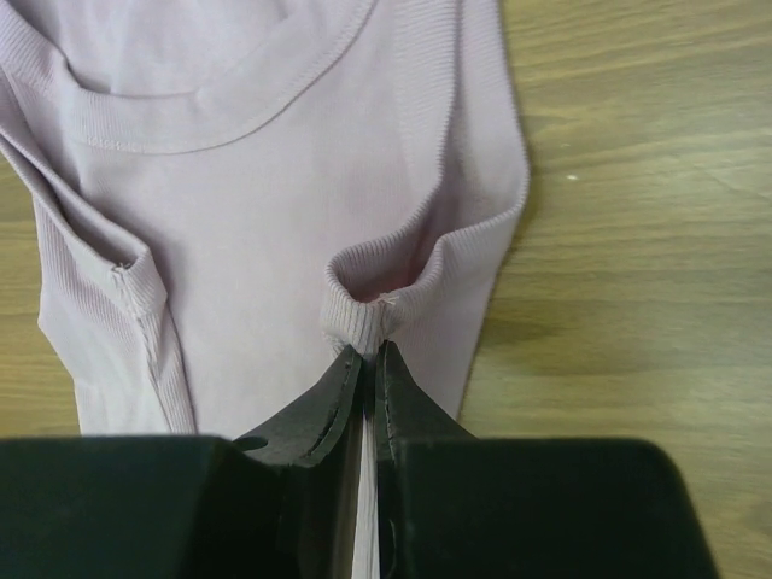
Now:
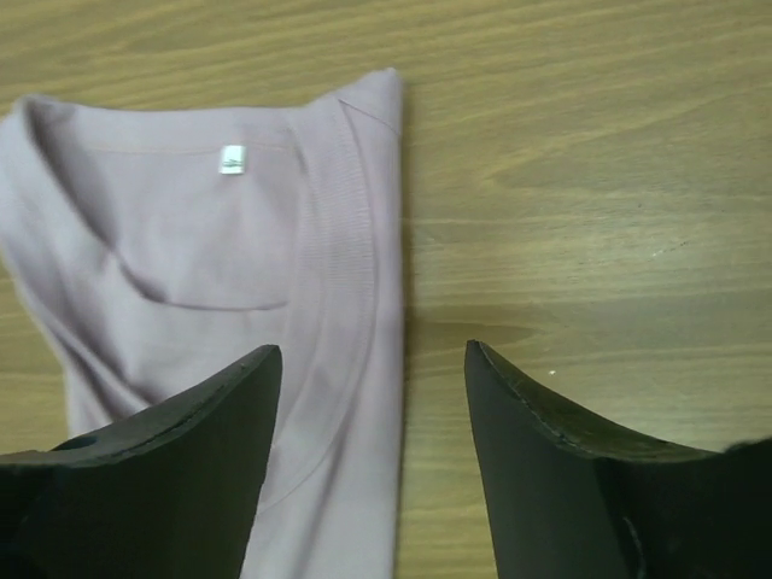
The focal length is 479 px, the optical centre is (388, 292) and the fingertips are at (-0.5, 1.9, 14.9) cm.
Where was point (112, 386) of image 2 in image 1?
[74, 204]
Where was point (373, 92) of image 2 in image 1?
out of view
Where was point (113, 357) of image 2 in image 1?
[71, 173]
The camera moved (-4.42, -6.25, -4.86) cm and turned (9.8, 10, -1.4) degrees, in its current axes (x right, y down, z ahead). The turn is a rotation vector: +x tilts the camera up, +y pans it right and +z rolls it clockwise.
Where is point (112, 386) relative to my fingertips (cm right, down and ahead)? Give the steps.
Match in image 1: (74, 204)
Lens distortion: small
With the camera's turn undone = (74, 204) rotated by (-9.8, -10, 1.4) degrees = (-53, 271)
Parallax in x = -53 − 112 = -165 px
Pixels from centre = -53 − 388 = -441 px
Depth = (focal length × move right − pixels from centre × move ahead) ÷ parallax = (479 × (-4.42) − (-441) × (-4.86)) ÷ (-165) = (-2117.18 − 2143.26) ÷ (-165) = -4260.44 ÷ (-165) = 25.8 cm
Right of the camera = (x − centre x) × depth ÷ focal length = (112 − 388) × 25.8 ÷ 479 = -14.9 cm
Down from the camera = (y − centre y) × depth ÷ focal length = (386 − 292) × 25.8 ÷ 479 = 5.1 cm
Offset = (right, down, depth) − fingertips = (-14.9, 5.1, 25.8) − (-0.5, 1.9, 14.9) = (-14.4, 3.2, 10.9) cm
Is that point where the fingertips would close? no
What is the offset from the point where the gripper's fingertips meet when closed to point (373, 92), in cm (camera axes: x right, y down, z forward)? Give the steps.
Match in image 1: out of view, so can't triangulate
Estimated depth ≈ 22.4 cm
Right of the camera = (x − centre x) × depth ÷ focal length = (373 − 388) × 22.4 ÷ 479 = -0.7 cm
Down from the camera = (y − centre y) × depth ÷ focal length = (92 − 292) × 22.4 ÷ 479 = -9.4 cm
Offset = (right, down, depth) − fingertips = (-0.7, -9.4, 22.4) − (-0.5, 1.9, 14.9) = (-0.2, -11.3, 7.5) cm
Is that point where the fingertips would close? no
